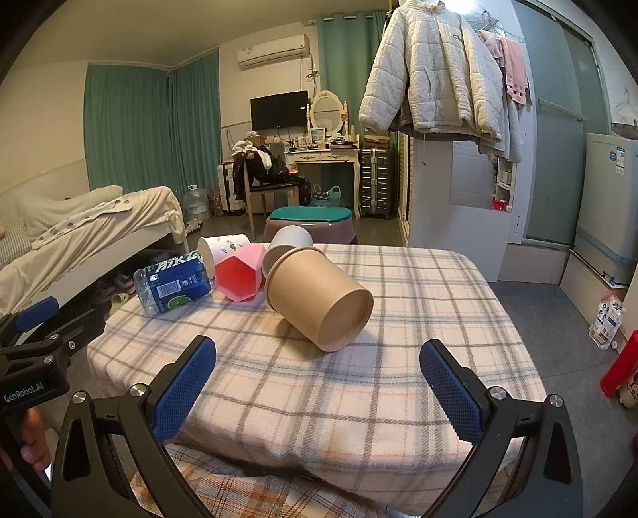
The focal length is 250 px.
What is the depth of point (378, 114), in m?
0.821
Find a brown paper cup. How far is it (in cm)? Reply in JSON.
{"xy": [309, 290], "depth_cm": 22.5}
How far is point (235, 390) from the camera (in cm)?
19.8
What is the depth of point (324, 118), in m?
2.353
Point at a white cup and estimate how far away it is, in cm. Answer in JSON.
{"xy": [213, 249], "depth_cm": 36.7}
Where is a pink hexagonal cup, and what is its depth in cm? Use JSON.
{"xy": [238, 272], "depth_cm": 31.5}
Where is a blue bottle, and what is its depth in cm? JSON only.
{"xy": [167, 285], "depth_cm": 29.1}
